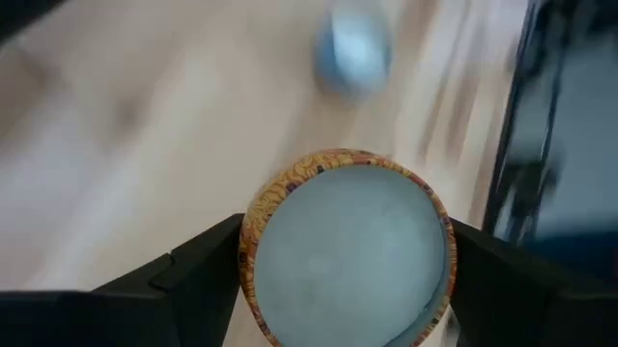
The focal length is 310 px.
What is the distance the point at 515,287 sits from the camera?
0.216ft

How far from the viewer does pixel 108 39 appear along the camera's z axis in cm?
19.9

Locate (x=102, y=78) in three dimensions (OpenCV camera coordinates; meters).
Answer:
(-0.131, -0.062, 0.194)

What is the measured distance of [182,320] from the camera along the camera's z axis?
2.48 inches

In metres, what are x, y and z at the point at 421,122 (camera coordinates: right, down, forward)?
(0.115, -0.056, 0.324)

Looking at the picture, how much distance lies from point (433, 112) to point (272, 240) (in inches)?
11.84

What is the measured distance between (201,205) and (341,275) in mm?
148

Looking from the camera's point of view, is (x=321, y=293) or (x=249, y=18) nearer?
(x=321, y=293)

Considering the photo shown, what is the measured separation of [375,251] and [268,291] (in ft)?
0.104

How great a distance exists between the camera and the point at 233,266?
89 millimetres

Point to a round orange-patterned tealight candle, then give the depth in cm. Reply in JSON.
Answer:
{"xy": [349, 253], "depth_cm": 8.9}

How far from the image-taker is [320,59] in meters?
0.241

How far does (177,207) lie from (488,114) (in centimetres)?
36.8

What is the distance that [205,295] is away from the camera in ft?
0.238

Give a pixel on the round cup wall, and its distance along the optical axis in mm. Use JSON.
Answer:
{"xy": [249, 240], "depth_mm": 82}

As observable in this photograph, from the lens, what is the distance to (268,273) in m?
0.084

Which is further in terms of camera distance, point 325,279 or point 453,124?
point 453,124

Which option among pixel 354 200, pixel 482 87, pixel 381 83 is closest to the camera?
pixel 354 200

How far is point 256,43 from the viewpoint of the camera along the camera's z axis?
9.78 inches
